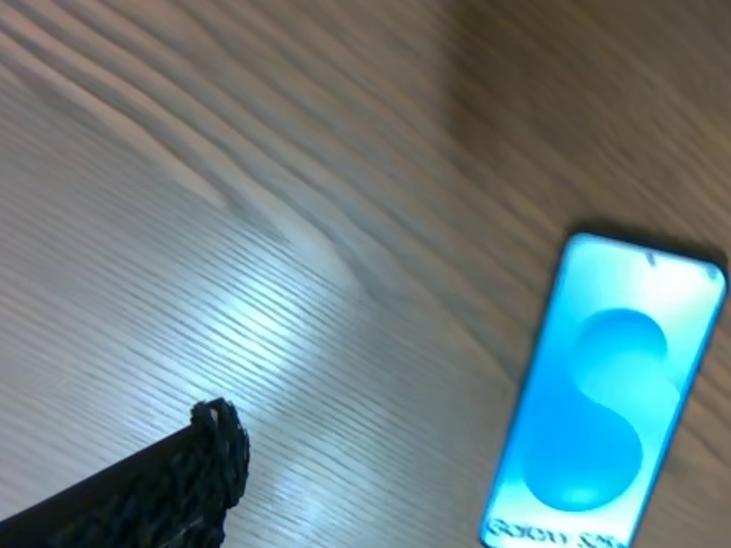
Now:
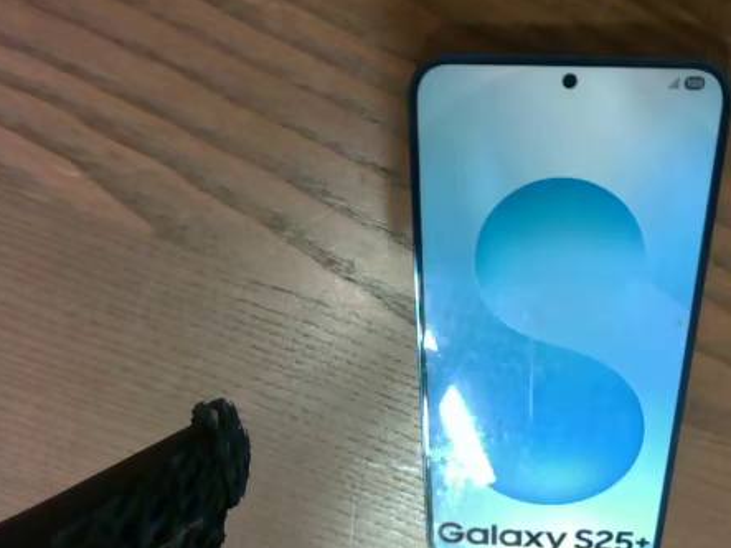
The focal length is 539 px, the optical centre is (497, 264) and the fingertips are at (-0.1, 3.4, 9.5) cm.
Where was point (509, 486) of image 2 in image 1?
[544, 496]
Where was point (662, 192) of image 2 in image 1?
[683, 327]
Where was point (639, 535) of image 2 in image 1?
[618, 540]
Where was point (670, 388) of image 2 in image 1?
[661, 442]
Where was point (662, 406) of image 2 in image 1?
[654, 452]
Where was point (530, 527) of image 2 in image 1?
[550, 527]
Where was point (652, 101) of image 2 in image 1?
[690, 280]
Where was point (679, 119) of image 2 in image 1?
[700, 292]
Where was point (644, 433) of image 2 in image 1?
[639, 468]
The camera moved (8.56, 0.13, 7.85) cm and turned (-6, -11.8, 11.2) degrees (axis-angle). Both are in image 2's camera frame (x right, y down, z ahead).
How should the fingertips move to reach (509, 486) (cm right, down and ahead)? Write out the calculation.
In image 1: (544, 496)
Lens distortion: small
Without the rotation = (544, 496) rotated by (6, 11.8, -11.2) degrees = (695, 417)
Disparity in x = 695 - 509 = 186 px
Pixels from centre = 695 - 497 = 198 px
Depth = (focal length × move right - pixels from centre × move ahead) / disparity = (539 × 8.56 - 198 × 7.85) / 186 = (4613.84 - 1554.3) / 186 = 3059.54 / 186 = 16.4 cm
Right of the camera = (x - centre x) × depth / focal length = (509 - 497) × 16.4 / 539 = 0.4 cm
Down from the camera = (y - centre y) × depth / focal length = (486 - 264) × 16.4 / 539 = 6.8 cm
From the fingertips = (right, down, depth) - fingertips = (0.4, 6.8, 16.4) - (-0.1, 3.4, 9.5) = (0.5, 3.4, 6.9) cm
Would closing now pinch that exact spot? no
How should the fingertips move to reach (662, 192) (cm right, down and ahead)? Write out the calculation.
In image 1: (683, 327)
Lens distortion: small
Without the rotation = (683, 327) rotated by (6, 11.8, -11.2) degrees = (821, 221)
Disparity in x = 821 - 662 = 159 px
Pixels from centre = 821 - 497 = 324 px
Depth = (focal length × move right - pixels from centre × move ahead) / disparity = (539 × 8.56 - 324 × 7.85) / 159 = (4613.84 - 2543.4) / 159 = 2070.44 / 159 = 13.0 cm
Right of the camera = (x - centre x) × depth / focal length = (662 - 497) × 13.0 / 539 = 4.0 cm
Down from the camera = (y - centre y) × depth / focal length = (192 - 264) × 13.0 / 539 = -1.7 cm
From the fingertips = (right, down, depth) - fingertips = (4.0, -1.7, 13.0) - (-0.1, 3.4, 9.5) = (4.1, -5.1, 3.5) cm
Would closing now pinch that exact spot? no
